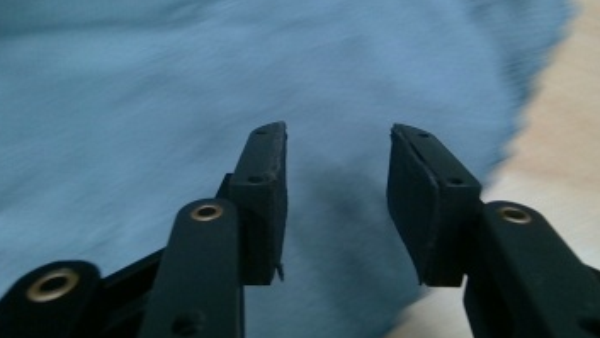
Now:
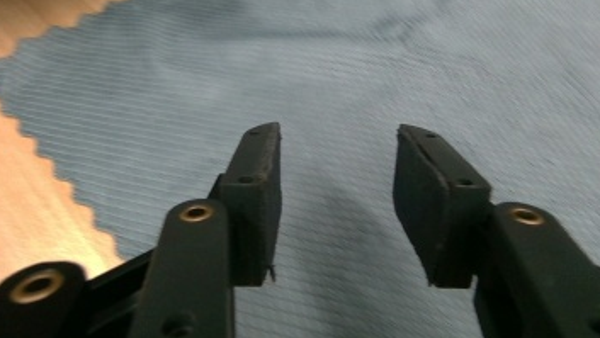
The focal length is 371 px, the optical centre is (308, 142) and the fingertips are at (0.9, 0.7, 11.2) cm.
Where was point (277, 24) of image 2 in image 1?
[68, 16]
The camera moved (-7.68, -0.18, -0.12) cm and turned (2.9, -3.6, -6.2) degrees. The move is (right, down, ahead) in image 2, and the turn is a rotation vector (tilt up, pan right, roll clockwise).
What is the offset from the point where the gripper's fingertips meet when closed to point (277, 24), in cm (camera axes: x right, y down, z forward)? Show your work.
Match in image 1: (68, 16)
Lens distortion: small
Corrected for the turn = (68, 16) rotated by (-2.9, 3.6, 6.2) degrees = (116, 18)
Shift in x = 116 - 277 = -161 px
Pixels from centre = 116 - 308 = -192 px
Depth = (focal length * move right - pixels from centre * move ahead) / shift = (371 * (-7.68) - (-192) * (-0.12)) / (-161) = (-2849.28 - 23.04) / (-161) = -2872.32 / (-161) = 17.8 cm
Right of the camera = (x - centre x) * depth / focal length = (277 - 308) * 17.8 / 371 = -1.5 cm
Down from the camera = (y - centre y) * depth / focal length = (24 - 142) * 17.8 / 371 = -5.7 cm
From the fingertips = (right, down, depth) - fingertips = (-1.5, -5.7, 17.8) - (0.9, 0.7, 11.2) = (-2.4, -6.4, 6.6) cm
Between the fingers? no
